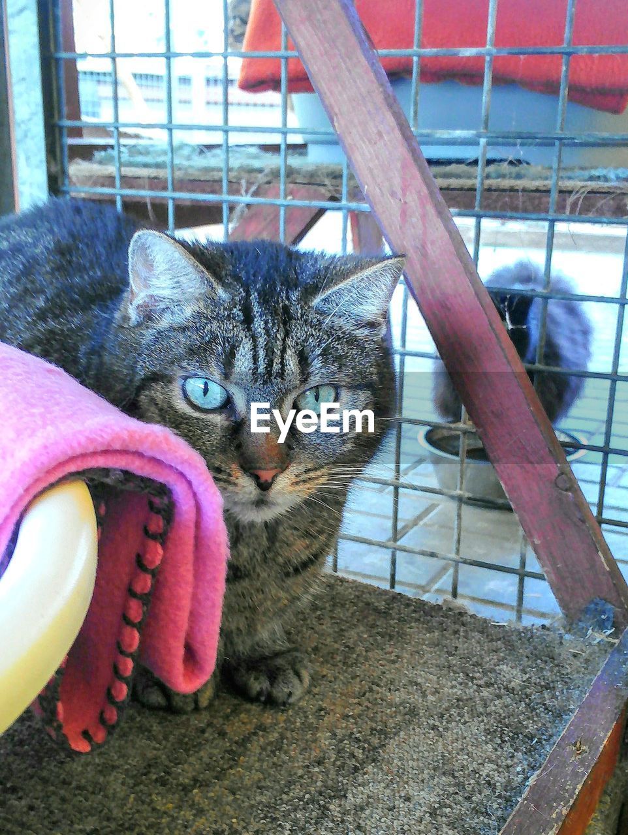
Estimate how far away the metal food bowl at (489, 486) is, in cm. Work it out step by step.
Opposite edges: (418, 440), (587, 451)
Real span ≈ 14.2 cm
Apparent span = √((587 - 418)² + (451 - 440)²) = 169 px
Focal length ≈ 920 px
Distance from the camera = focal length × real span / apparent span = 920 × 14.2 / 169 = 77.3 cm
